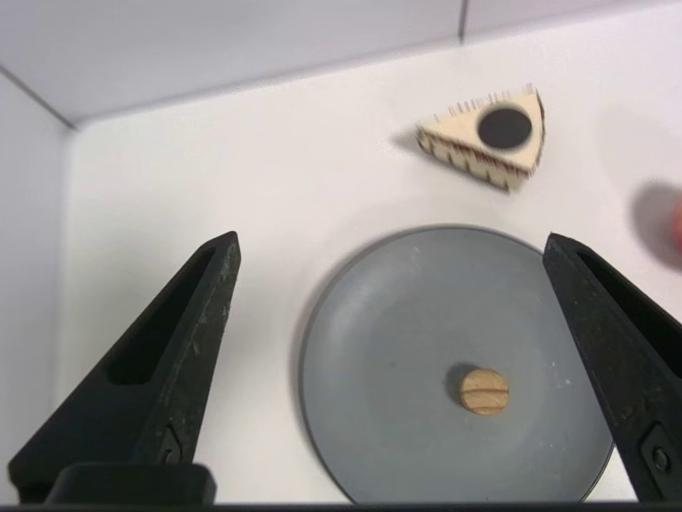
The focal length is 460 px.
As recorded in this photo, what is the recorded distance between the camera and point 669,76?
388 millimetres

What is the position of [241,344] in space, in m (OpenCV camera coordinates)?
(-0.081, 0.072, 0.374)

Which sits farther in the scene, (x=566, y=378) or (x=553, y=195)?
(x=553, y=195)

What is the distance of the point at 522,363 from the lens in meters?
0.333

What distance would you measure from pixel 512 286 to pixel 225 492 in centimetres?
26.6

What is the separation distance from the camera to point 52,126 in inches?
17.76

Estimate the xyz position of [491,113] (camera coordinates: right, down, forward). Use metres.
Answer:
(0.110, -0.104, 0.330)

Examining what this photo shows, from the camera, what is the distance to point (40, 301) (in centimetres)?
39.5

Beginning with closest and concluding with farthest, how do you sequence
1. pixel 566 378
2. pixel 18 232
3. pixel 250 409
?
pixel 566 378, pixel 250 409, pixel 18 232

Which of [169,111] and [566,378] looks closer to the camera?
[566,378]

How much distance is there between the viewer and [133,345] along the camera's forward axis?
0.083m

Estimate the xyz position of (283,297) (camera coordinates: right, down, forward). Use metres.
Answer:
(-0.047, 0.034, 0.380)

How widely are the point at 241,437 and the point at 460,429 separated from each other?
16.5 centimetres

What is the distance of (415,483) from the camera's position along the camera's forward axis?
31.9 centimetres

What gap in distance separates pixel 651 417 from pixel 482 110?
294 mm

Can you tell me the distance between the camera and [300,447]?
0.344 m

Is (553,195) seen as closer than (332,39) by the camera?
Yes

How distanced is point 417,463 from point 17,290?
1.132ft

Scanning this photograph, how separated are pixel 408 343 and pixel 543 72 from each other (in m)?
0.273

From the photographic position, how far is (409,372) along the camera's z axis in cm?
34.3

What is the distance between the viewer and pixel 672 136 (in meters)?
0.372

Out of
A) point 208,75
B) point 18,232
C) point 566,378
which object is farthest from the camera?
point 208,75

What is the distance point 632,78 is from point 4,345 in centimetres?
56.4
